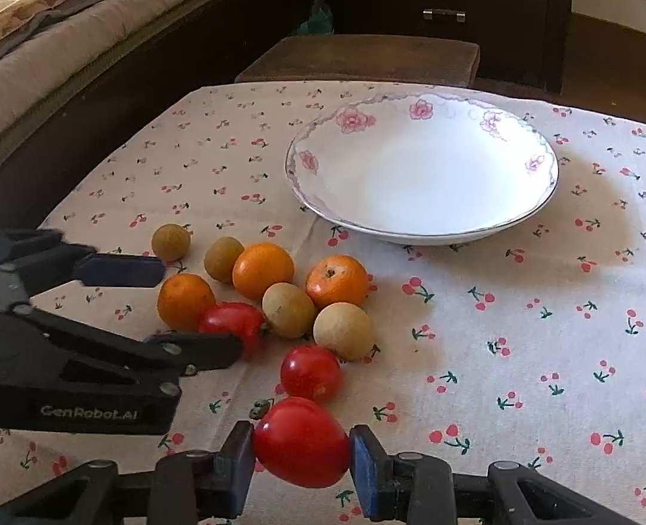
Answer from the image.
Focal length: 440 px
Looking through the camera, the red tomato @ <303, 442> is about 12.7 centimeters away.
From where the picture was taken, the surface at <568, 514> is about 6.5 centimeters away.
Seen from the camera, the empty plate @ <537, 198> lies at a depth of 24.8 centimeters.
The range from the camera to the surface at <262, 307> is 23.5 centimeters.
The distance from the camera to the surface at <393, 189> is 31.0 centimeters.
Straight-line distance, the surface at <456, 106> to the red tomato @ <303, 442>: 31.0 centimeters.
